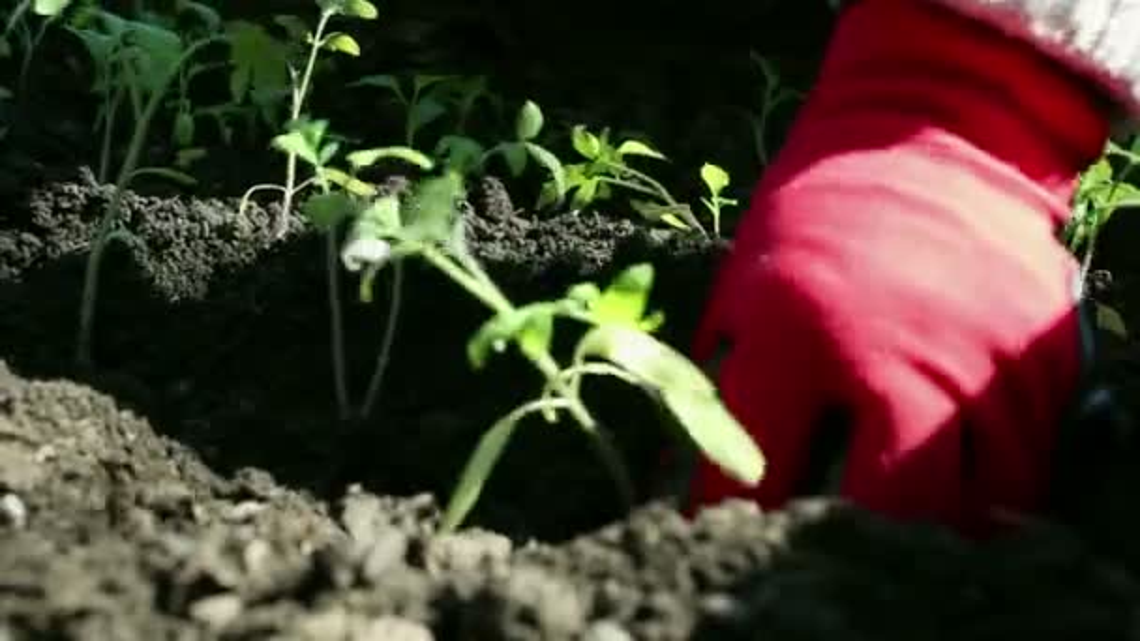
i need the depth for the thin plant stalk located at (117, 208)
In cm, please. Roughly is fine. Relative to the camera, the thin plant stalk located at (117, 208) sits at a depth of 85 cm.
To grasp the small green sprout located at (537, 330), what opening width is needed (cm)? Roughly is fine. Width-wise, the small green sprout located at (537, 330) comes in at 8 cm.
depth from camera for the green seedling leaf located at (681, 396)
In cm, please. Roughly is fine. The green seedling leaf located at (681, 396) lies at roughly 67 cm from the camera.
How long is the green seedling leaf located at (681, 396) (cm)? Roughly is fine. Taking its longest dimension, the green seedling leaf located at (681, 396) measures about 5 cm.
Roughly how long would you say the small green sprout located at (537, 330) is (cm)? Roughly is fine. The real-world length of the small green sprout located at (537, 330) comes to approximately 12 cm.
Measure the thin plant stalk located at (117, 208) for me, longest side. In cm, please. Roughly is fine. The span of the thin plant stalk located at (117, 208) along its longest direction is 11 cm.
